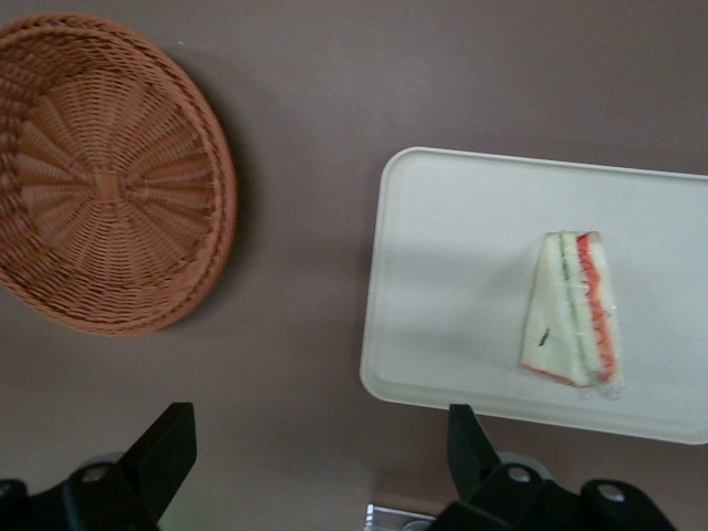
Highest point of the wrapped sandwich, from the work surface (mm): 94
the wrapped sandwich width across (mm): 76
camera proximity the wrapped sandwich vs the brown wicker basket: wrapped sandwich
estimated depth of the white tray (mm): 420
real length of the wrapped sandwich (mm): 141
